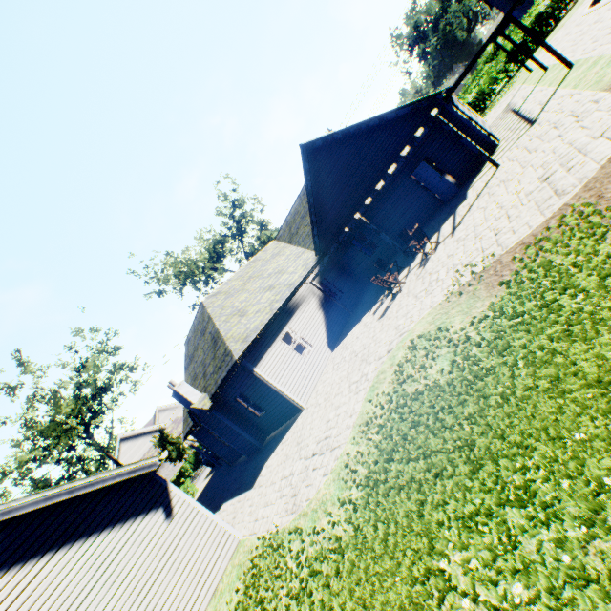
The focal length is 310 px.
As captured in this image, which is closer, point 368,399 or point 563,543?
point 563,543

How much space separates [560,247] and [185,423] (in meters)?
20.5

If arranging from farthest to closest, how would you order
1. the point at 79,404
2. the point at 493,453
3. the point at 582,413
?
1. the point at 79,404
2. the point at 493,453
3. the point at 582,413

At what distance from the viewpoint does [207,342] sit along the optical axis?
17.0 metres

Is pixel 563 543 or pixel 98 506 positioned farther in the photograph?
pixel 98 506

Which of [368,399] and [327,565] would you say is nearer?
[327,565]

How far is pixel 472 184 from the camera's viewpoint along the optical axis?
13016 millimetres

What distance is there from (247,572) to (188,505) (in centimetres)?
280

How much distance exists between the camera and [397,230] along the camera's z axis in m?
17.2

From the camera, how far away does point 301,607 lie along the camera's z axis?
4617mm

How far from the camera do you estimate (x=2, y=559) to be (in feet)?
22.4

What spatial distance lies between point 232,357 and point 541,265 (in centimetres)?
1075

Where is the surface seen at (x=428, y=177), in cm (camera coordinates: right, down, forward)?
(598, -626, 1488)

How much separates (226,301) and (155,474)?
10542 millimetres

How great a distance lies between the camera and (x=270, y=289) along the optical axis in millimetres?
17406

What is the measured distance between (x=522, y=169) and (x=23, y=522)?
1606 centimetres

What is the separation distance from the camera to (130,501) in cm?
841

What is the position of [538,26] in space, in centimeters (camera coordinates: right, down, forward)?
(1763, -2109, 2308)

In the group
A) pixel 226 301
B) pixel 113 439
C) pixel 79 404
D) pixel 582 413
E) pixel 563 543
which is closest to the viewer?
pixel 563 543

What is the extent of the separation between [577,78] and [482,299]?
10006 millimetres

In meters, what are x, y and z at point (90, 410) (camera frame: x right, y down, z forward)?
(-18.20, 8.92, 25.83)

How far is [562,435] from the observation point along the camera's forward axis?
3.00 meters

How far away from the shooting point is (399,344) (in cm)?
834
